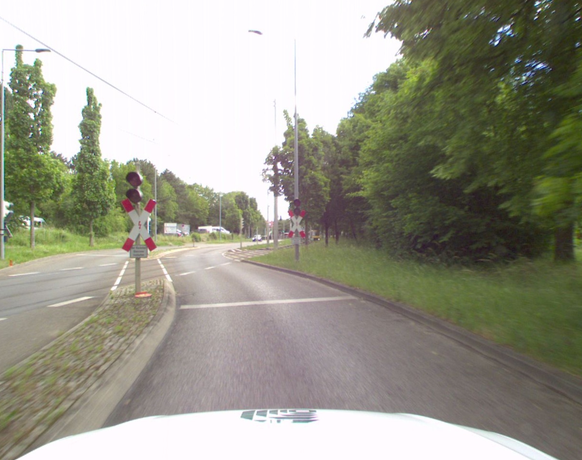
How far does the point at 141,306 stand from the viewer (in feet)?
30.1

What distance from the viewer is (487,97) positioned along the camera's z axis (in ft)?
21.6

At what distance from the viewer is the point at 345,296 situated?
11.0 m

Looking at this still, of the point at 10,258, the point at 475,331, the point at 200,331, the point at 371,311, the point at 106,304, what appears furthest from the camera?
the point at 10,258

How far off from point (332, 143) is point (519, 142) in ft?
91.3

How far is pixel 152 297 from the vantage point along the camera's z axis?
10.3 metres

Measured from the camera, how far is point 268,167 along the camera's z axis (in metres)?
28.5

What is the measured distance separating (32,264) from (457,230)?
63.1 feet

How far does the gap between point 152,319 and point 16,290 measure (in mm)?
7742

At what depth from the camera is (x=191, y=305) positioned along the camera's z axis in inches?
401

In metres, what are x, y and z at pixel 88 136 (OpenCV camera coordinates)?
(-16.95, -7.70, 38.13)

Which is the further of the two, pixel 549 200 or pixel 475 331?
pixel 475 331

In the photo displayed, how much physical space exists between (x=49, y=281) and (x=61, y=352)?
11.6 metres

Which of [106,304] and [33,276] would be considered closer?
[106,304]

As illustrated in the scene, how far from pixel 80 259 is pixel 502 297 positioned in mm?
24691

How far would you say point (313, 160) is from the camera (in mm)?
27727

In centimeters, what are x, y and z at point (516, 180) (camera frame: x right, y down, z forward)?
(470, -101, 996)

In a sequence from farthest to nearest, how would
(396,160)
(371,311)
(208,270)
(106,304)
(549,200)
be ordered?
(208,270)
(396,160)
(106,304)
(371,311)
(549,200)

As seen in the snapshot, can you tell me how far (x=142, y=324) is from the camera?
23.8 feet

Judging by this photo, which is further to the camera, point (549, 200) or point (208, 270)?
point (208, 270)

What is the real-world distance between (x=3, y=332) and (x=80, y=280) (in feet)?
28.3

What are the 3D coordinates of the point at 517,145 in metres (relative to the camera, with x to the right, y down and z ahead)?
(4.85, -1.79, 10.20)

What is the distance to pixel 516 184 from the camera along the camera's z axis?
9850 millimetres
